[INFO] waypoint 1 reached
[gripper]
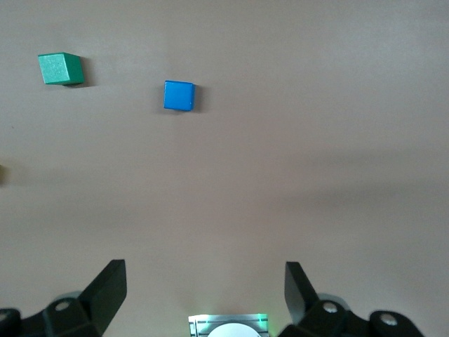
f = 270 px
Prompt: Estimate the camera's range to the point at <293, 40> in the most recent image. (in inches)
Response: roughly 19.8 inches

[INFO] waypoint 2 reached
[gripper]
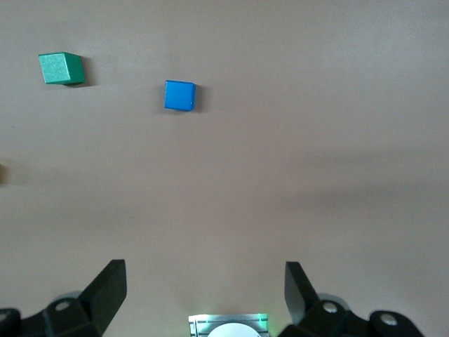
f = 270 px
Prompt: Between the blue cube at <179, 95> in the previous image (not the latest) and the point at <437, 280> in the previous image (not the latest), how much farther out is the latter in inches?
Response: roughly 5.5 inches

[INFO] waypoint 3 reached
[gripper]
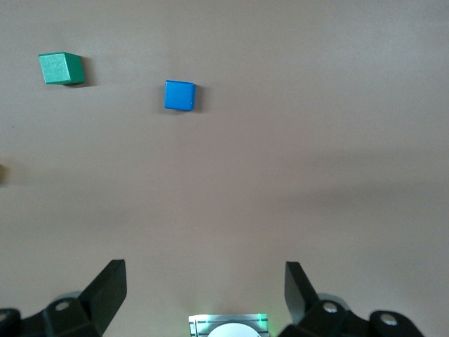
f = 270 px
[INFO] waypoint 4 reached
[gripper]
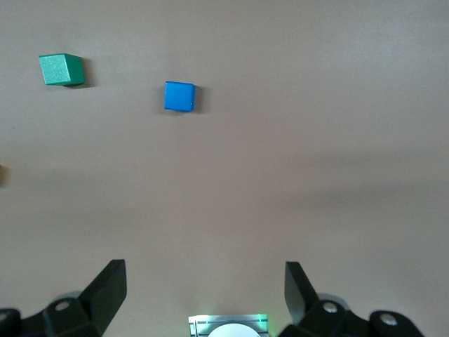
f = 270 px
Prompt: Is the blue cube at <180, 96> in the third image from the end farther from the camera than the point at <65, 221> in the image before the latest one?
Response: nope

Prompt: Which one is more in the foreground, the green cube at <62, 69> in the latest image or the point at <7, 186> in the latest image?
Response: the green cube at <62, 69> in the latest image

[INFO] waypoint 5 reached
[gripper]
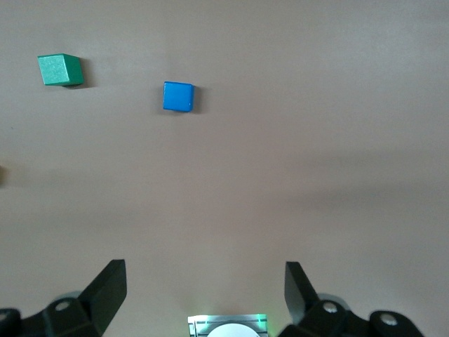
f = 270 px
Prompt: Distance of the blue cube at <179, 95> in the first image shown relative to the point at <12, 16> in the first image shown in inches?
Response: roughly 13.7 inches

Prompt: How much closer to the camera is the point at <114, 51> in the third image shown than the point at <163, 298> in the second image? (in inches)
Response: 5.4 inches

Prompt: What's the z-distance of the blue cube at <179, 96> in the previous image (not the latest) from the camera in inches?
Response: roughly 19.2 inches

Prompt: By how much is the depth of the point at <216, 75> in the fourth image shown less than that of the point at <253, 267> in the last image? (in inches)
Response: 4.1 inches

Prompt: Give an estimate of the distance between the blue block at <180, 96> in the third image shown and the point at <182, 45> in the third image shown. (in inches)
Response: roughly 4.2 inches

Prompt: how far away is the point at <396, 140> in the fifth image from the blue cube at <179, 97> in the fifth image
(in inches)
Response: roughly 17.4 inches

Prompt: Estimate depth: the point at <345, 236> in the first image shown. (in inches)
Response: roughly 23.8 inches

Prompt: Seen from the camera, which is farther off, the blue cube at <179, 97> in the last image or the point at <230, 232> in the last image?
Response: the point at <230, 232> in the last image

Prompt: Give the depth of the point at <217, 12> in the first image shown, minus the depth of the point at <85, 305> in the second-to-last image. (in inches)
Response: 15.0 inches

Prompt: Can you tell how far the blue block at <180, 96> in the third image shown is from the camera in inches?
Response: roughly 19.2 inches

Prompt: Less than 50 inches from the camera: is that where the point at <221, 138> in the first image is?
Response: yep

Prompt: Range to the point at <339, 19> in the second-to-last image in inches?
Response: roughly 19.5 inches

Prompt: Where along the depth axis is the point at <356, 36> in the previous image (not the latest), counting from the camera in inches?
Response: roughly 19.7 inches

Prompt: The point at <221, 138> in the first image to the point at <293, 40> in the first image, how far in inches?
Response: roughly 9.0 inches

